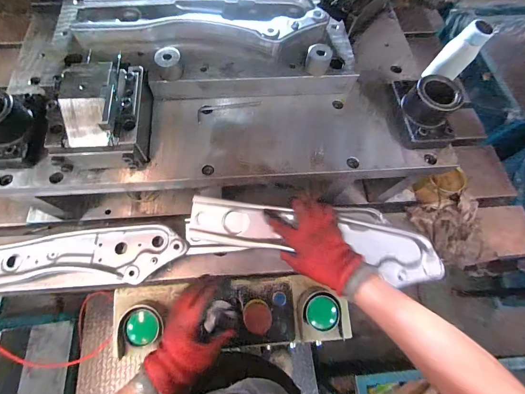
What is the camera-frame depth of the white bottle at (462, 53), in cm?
67.2
